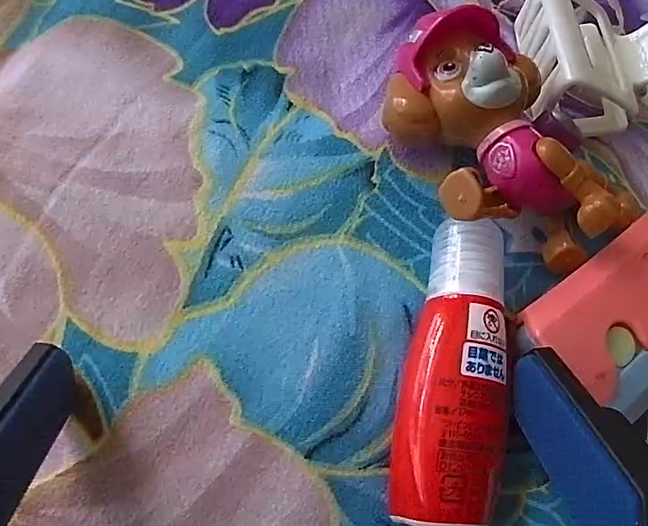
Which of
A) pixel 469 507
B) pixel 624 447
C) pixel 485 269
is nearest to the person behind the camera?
pixel 624 447

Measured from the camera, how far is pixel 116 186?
132mm

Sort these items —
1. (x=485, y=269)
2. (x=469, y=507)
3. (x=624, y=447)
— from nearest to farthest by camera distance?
(x=624, y=447) → (x=469, y=507) → (x=485, y=269)

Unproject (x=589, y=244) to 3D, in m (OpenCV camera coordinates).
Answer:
(0.076, -0.003, 0.138)

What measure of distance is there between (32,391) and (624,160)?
0.611ft

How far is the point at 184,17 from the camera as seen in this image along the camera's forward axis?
15.7cm

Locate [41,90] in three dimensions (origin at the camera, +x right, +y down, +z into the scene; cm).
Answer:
(-8.7, -5.1, 13.9)

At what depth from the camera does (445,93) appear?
0.422ft

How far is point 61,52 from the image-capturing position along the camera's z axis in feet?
0.475

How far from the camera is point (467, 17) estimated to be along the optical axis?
0.124m

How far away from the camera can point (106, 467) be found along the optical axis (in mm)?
108

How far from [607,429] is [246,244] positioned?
9.3cm

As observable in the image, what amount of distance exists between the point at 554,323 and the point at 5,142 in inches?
6.12

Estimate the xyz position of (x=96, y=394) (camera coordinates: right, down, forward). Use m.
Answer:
(-0.053, 0.032, 0.114)

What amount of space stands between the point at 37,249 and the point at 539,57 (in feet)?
0.528

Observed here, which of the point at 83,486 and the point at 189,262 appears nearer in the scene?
the point at 83,486

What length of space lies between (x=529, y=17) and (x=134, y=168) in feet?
0.460

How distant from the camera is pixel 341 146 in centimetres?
14.6

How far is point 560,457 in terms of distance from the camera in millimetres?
92

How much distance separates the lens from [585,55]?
0.138 m

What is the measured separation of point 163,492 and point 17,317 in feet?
0.184

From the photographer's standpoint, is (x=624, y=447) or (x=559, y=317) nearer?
(x=624, y=447)
